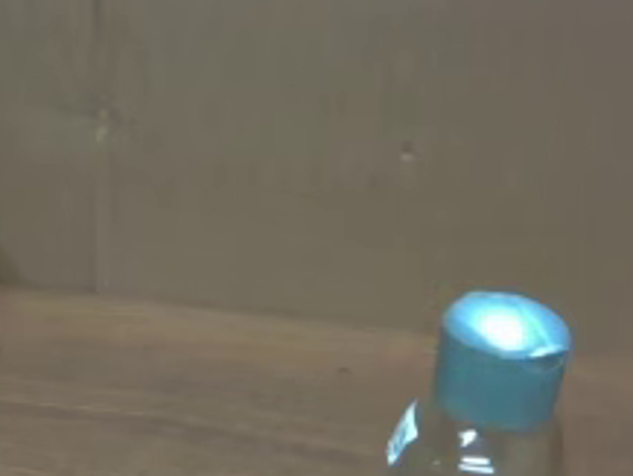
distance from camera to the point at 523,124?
About 580 millimetres.
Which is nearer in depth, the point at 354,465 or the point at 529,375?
The point at 529,375.
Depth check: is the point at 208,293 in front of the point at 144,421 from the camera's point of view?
Nope.
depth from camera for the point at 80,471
About 432 millimetres.
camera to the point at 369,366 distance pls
About 573 millimetres.
